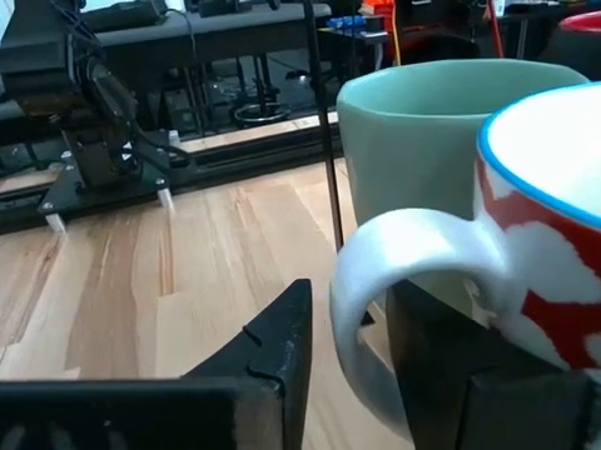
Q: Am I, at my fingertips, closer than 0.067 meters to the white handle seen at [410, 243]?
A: yes
